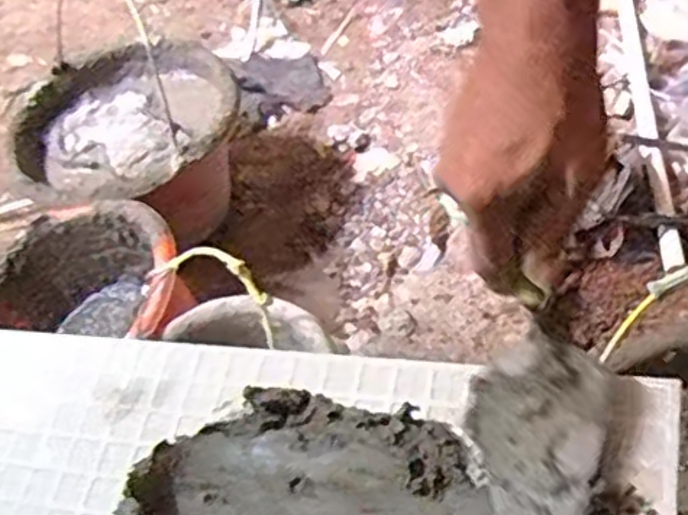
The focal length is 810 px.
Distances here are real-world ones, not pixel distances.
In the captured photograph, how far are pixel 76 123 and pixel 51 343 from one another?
1.780 ft

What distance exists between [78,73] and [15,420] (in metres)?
0.657

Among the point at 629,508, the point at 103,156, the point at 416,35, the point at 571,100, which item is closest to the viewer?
the point at 571,100

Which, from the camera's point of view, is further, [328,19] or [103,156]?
[328,19]

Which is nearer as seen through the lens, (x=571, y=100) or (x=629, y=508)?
(x=571, y=100)

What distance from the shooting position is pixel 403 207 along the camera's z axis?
1.165m

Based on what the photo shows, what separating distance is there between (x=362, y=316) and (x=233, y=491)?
568 millimetres

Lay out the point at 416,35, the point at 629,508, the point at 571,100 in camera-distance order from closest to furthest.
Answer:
the point at 571,100, the point at 629,508, the point at 416,35

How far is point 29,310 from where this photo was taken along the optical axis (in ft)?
3.405

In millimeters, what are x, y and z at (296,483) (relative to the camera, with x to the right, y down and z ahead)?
(-29, 142, 506)

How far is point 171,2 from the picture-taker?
151.8 cm

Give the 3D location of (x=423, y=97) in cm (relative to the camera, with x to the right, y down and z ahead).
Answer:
(12.7, -24.7, 127.0)

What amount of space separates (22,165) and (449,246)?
54.7 cm

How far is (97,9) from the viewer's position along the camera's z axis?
4.876 ft

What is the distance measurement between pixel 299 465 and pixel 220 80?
0.690 meters

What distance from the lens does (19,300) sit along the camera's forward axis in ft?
3.382

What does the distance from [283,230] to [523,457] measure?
759mm

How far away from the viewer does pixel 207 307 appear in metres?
0.850

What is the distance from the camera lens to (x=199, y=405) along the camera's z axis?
56.3cm

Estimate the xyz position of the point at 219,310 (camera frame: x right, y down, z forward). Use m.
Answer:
(-0.126, 0.056, 0.850)

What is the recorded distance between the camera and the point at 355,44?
1390 millimetres

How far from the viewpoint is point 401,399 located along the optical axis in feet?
1.702
